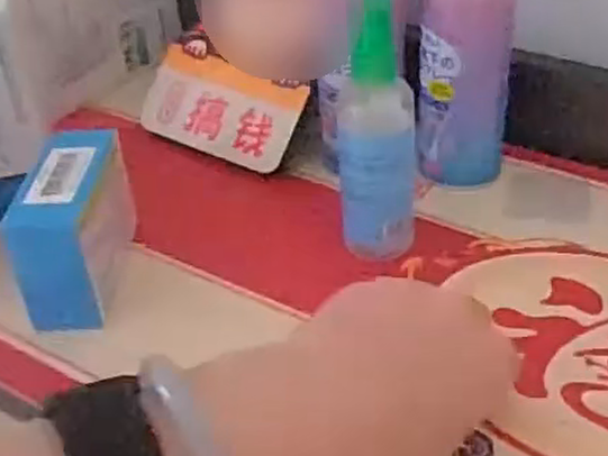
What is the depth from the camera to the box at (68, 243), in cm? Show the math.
Opposite edges: (68, 130), (68, 331)
Physical size across the view ≈ 10.2 cm
Apparent size = 331 − 130 = 201 px
Focal length ≈ 820 px
Distance = focal length × physical size / apparent size = 820 × 10.2 / 201 = 41.6 cm
